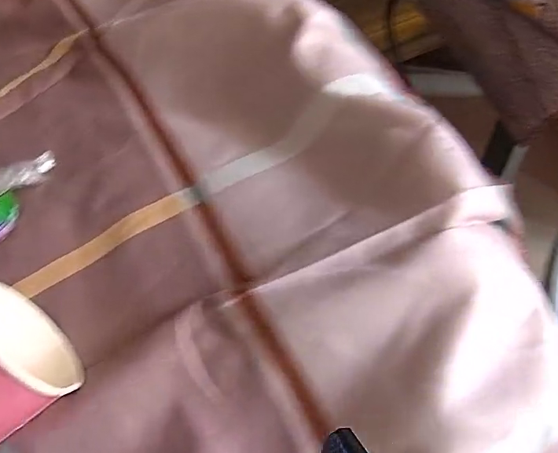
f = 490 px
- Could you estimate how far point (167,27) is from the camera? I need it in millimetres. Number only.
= 312
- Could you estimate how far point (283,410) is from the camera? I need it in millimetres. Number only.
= 198
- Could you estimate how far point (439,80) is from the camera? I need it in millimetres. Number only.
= 934
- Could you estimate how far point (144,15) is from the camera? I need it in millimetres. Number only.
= 324
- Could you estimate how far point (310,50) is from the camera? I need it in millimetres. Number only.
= 264
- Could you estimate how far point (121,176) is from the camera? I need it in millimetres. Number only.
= 284
